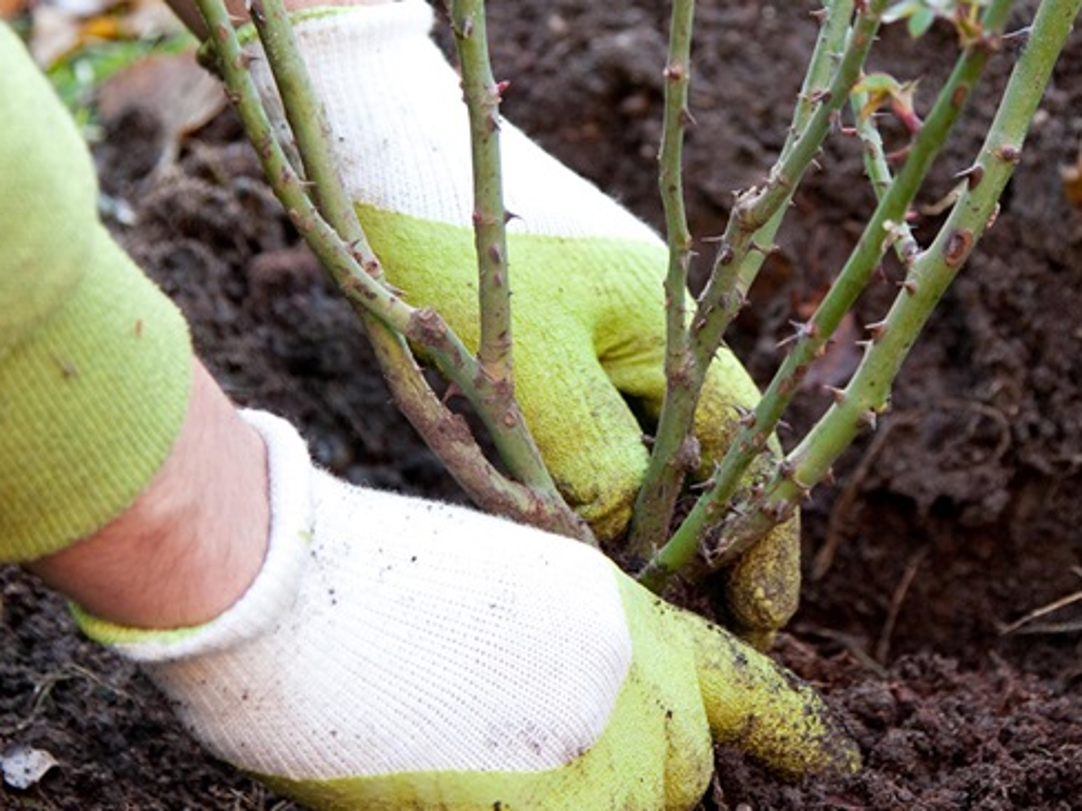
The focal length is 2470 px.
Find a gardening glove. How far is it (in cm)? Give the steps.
Pixel: (473, 692)
Endpoints: (80, 619), (852, 765)
Apparent span = sqrt((852 - 80)**2 + (765 - 619)**2) = 786 px
Actual span ~ 19.5 cm
Depth = focal length * actual span / apparent span = 2470 * 19.5 / 786 = 61.3 cm
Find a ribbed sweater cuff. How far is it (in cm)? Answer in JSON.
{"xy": [52, 424], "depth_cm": 53.4}
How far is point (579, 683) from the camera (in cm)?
61.8
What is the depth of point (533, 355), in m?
0.684
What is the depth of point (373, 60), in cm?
69.5
